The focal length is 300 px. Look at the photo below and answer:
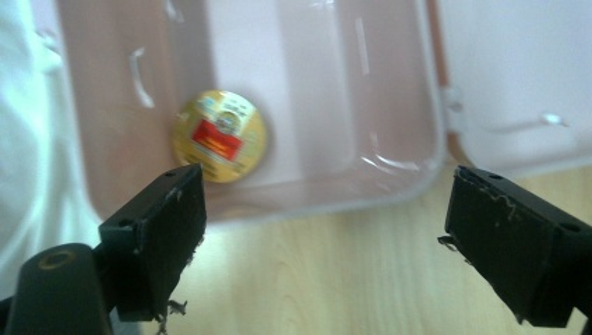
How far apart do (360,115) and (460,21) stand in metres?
0.12

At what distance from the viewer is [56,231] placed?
0.26 meters

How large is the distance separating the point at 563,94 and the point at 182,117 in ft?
1.07

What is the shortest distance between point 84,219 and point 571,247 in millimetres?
310

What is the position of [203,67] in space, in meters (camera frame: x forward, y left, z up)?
(0.250, 0.076, 0.082)

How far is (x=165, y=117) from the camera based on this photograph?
242 mm

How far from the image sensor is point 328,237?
0.859ft

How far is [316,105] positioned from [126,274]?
0.21 meters

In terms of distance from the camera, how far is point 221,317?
26.1 cm

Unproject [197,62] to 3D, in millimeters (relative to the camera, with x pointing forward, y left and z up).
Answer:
(249, 81, 87)

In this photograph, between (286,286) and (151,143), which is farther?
(286,286)

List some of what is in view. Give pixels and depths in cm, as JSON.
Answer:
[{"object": "small round gold-and-red labelled disc", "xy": [219, 134], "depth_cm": 24.4}]

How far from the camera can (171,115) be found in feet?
0.81

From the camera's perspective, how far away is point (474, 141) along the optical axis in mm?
263

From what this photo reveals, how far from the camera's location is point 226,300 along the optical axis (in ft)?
0.86

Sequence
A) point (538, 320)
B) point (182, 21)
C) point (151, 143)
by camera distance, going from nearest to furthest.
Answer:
point (538, 320) → point (151, 143) → point (182, 21)

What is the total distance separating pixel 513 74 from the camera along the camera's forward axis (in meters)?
0.26

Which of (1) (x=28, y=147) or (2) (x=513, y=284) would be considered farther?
(1) (x=28, y=147)
